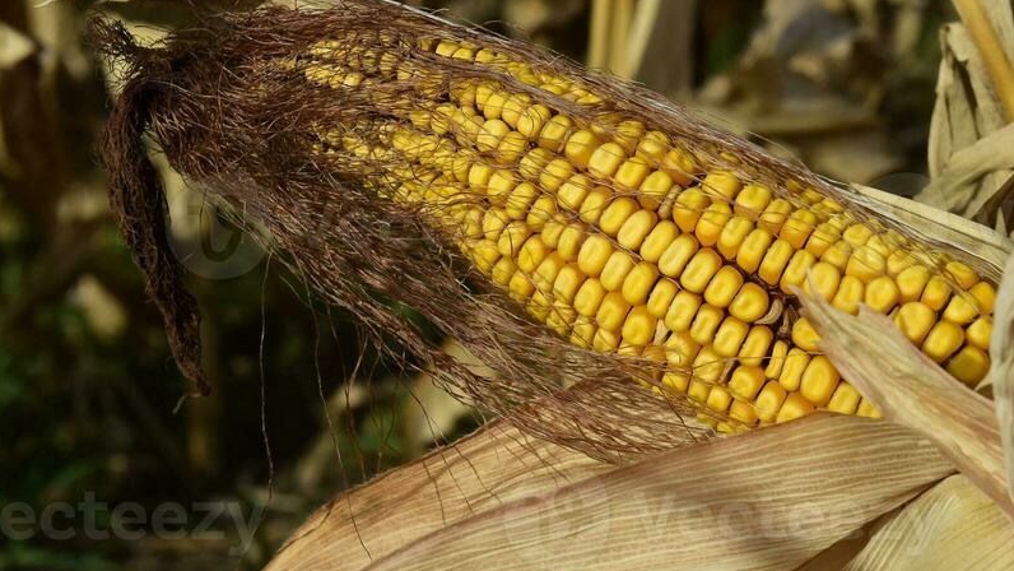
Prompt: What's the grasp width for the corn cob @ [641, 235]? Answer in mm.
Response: 43 mm

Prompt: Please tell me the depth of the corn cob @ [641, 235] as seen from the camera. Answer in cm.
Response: Maybe 34.5 cm.

